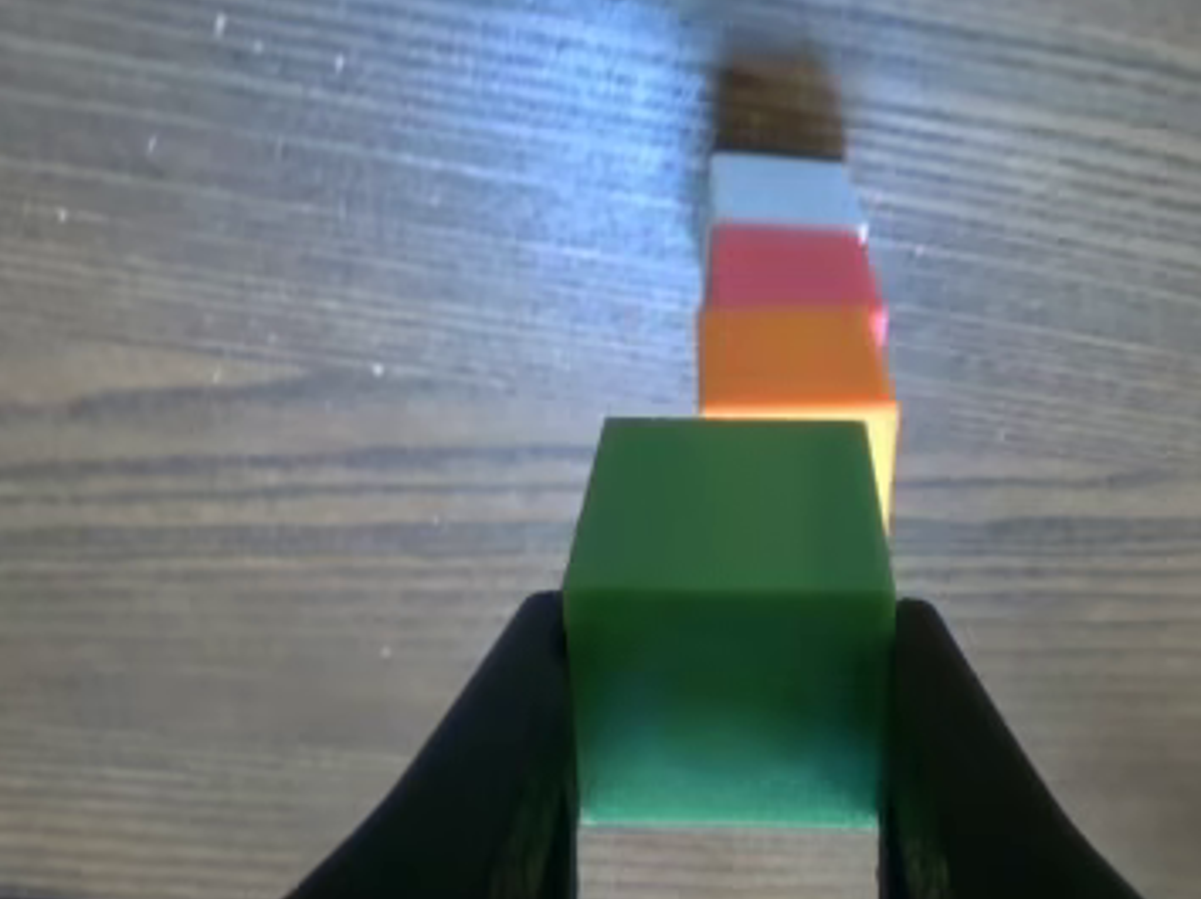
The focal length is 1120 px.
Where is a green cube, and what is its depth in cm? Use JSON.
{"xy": [727, 564], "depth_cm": 8.9}
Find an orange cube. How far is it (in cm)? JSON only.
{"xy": [795, 368], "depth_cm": 15.0}
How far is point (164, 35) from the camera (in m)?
0.189
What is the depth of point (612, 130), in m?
0.203
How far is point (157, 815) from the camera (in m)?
0.297
